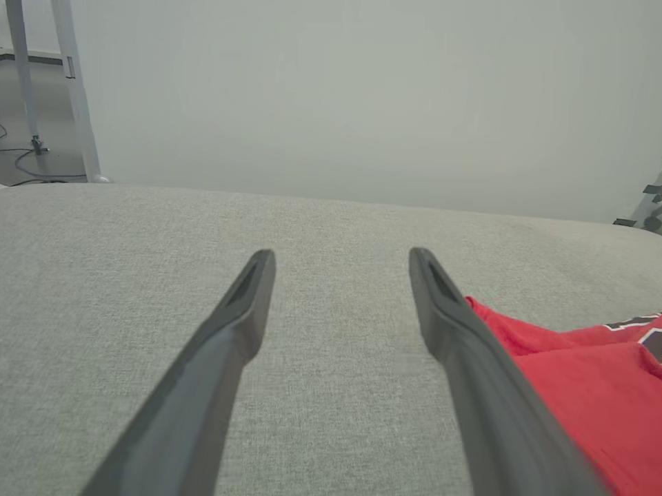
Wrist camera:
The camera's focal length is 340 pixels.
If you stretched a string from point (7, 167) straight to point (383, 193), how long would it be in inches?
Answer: 44.8 inches.
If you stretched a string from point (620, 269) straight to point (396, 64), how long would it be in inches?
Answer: 16.6 inches.
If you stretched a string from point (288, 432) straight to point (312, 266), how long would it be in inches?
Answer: 5.6 inches.
